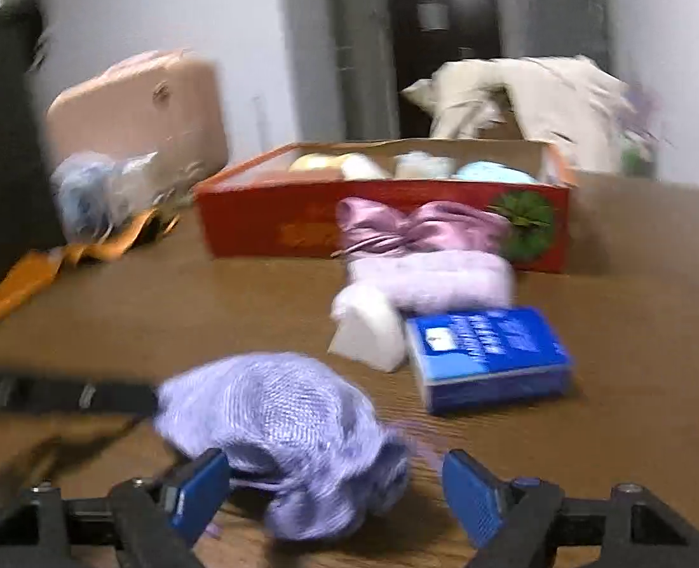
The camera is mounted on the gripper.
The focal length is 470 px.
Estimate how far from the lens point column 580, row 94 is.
~102.2 cm
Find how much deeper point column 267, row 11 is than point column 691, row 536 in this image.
~251.0 cm
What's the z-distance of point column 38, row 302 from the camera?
~41.6 cm
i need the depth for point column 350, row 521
~12.7 cm
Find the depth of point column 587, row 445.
~18.5 cm
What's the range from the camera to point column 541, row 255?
~33.9 cm
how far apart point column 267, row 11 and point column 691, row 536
~311.7 cm
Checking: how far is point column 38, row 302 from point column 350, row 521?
~43.7 cm
